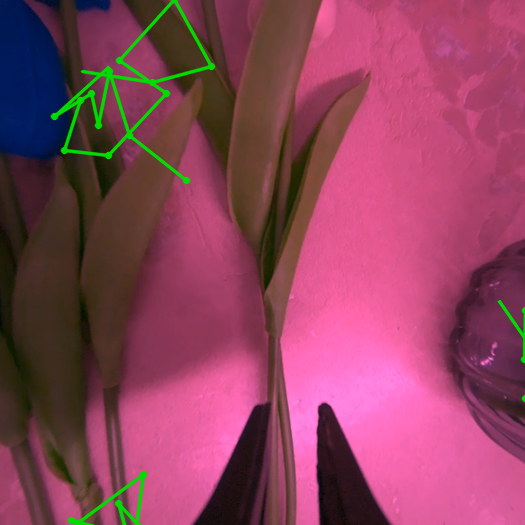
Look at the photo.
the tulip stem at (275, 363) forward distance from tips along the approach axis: 3.1 cm
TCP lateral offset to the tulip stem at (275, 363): left by 0.6 cm
